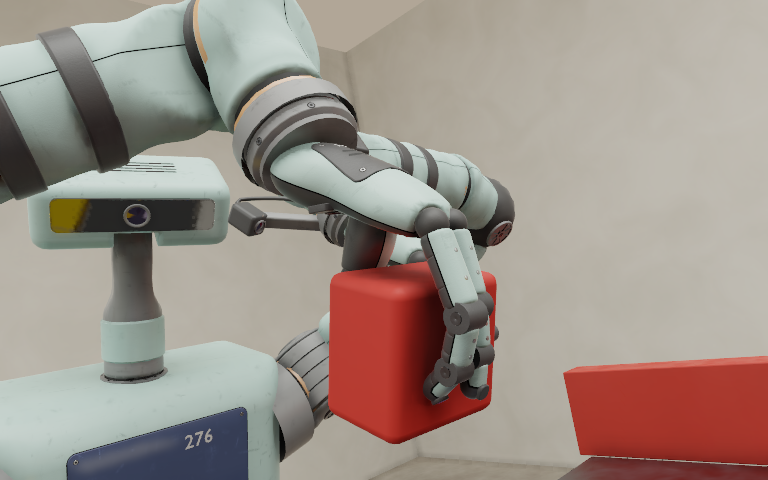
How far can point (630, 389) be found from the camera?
86.5cm

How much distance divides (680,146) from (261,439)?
9.791 ft

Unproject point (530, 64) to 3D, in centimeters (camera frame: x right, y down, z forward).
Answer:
(90.6, -108.5, 363.0)

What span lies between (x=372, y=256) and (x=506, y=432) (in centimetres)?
389.1

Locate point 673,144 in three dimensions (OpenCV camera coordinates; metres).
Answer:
(1.511, -0.499, 3.065)

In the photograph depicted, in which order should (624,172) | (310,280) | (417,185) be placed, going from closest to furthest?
(417,185)
(624,172)
(310,280)

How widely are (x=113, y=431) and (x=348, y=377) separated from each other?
0.40 m

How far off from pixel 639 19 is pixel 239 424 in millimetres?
3249

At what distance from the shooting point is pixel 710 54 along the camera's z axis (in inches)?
115.09

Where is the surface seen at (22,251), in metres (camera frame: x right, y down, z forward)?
(-1.784, 0.057, 2.897)

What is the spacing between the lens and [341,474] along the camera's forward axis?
3933mm

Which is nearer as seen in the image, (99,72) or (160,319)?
(99,72)

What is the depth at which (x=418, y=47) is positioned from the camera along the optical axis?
4262 millimetres

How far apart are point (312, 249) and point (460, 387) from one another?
3.93 m

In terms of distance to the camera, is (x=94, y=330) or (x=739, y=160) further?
(x=94, y=330)

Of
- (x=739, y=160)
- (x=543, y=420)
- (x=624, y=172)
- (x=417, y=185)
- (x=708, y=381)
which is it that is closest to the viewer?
(x=417, y=185)

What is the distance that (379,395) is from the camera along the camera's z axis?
0.25m

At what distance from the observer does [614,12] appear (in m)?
3.25

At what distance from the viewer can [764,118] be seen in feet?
9.10

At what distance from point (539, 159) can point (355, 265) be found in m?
3.50

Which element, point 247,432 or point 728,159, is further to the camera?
point 728,159

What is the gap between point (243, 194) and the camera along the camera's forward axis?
3.85 metres

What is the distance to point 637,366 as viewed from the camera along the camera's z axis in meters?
0.87
